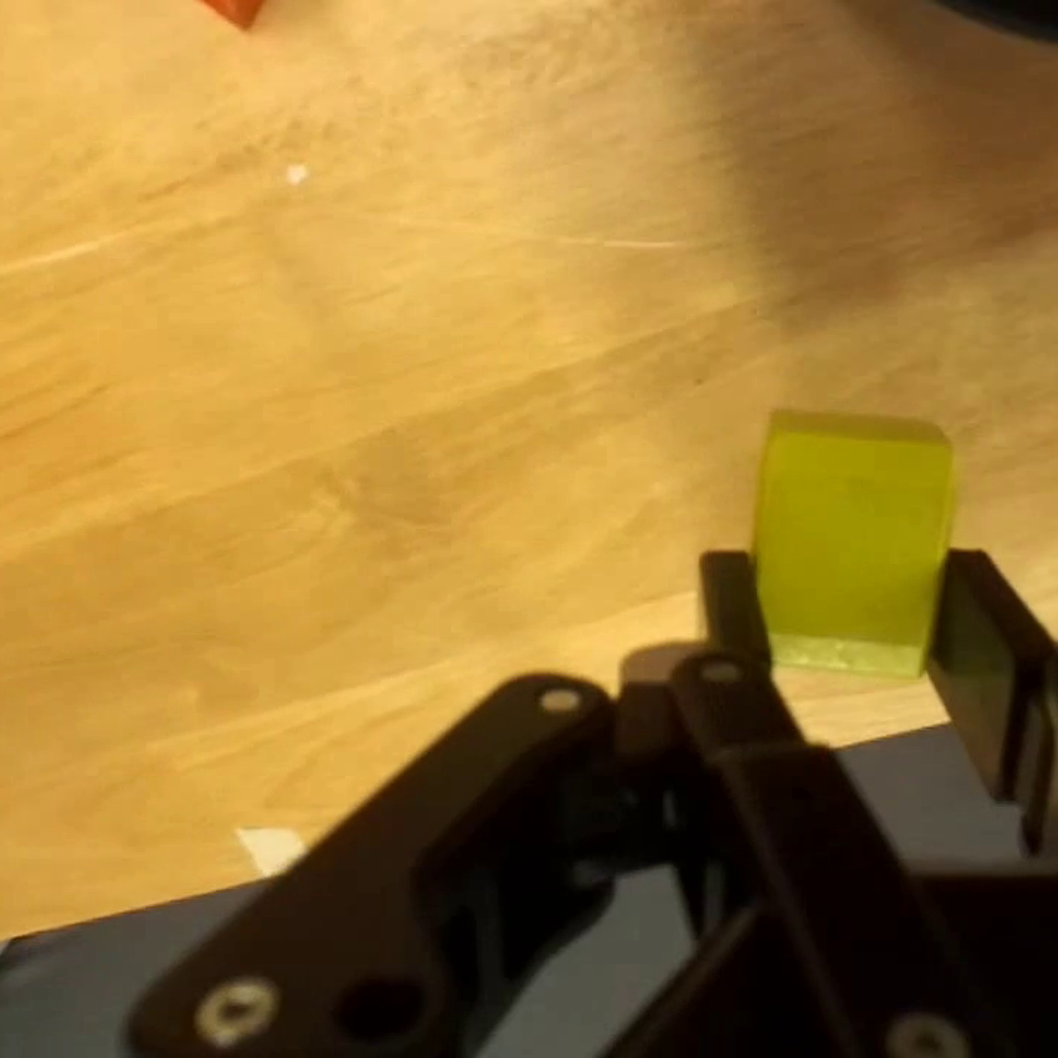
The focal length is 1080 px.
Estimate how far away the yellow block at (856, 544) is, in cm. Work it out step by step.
Real size ≈ 2.8 cm
Opposite edges: (755, 535), (945, 553)
Size in pixels = √((945 - 755)² + (553 - 535)²) = 191 px
Depth = focal length × real size / size in pixels = 1080 × 2.8 / 191 = 15.8 cm
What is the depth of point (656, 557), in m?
0.304
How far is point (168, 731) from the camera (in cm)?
35.9
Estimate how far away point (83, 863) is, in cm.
40.2
